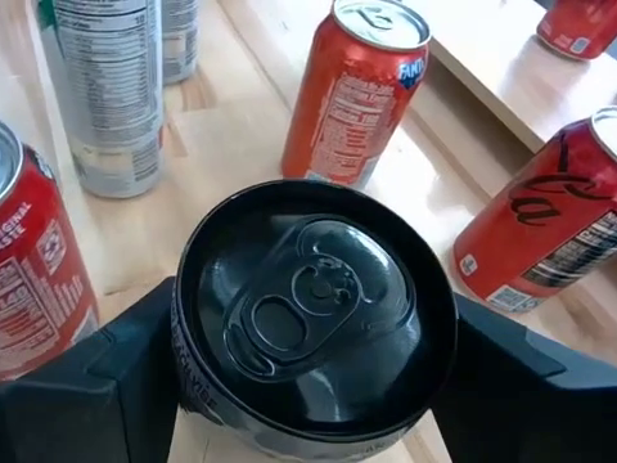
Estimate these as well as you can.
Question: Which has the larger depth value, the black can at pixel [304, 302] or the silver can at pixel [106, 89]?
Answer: The silver can.

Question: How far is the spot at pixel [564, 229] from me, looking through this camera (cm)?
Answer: 22.0 cm.

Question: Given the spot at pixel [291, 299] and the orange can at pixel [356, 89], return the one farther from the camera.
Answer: The orange can at pixel [356, 89].

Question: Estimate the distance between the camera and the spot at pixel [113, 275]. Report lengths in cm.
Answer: 23.0 cm.

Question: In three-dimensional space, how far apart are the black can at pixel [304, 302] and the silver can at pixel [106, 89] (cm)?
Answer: 17.3 cm.

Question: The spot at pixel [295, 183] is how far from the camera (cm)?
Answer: 9.3 cm.

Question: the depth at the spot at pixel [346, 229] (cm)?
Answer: 9.1 cm.

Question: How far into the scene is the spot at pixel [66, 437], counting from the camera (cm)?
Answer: 4.7 cm.

